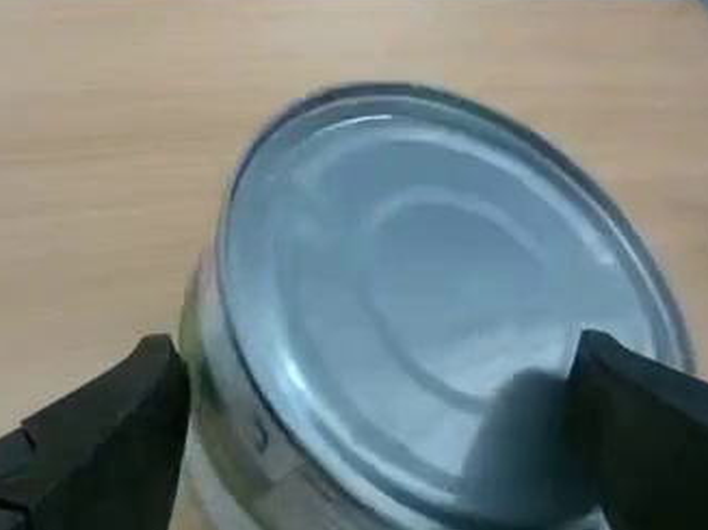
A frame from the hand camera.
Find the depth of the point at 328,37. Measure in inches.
9.2 in
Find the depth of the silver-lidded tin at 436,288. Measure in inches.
4.4 in
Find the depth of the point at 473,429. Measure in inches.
4.1 in
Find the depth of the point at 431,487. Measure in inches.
3.9 in
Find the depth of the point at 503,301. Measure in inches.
4.5 in
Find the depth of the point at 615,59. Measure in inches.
11.8 in
